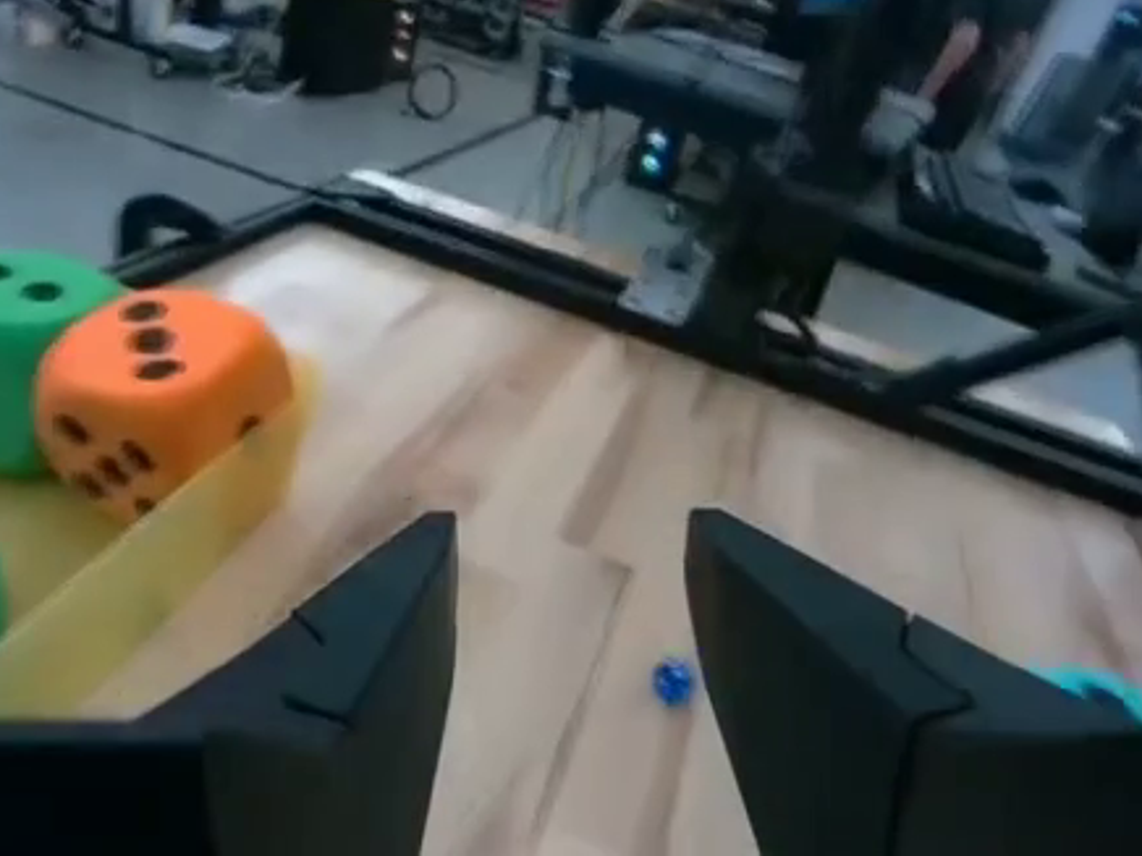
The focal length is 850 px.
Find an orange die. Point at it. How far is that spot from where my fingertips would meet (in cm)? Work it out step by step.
Where the fingertips would meet: pixel (581, 541), depth ≈ 11.0 cm
Orange die: pixel (166, 373), depth ≈ 34.1 cm
Forward = object depth - fingertip depth = 34.1 - 11.0 = 23.1 cm
Right of the fingertips ≈ -14.6 cm
Down from the fingertips ≈ -2.7 cm
Straight-line distance = √(forward² + right² + down²) = √(23.1² + (-14.6)² + (-2.7)²) = 27.5 cm
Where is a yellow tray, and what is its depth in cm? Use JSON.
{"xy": [103, 579], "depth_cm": 28.1}
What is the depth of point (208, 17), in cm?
469.3
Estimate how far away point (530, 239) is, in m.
0.788
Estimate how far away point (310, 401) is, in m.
0.387
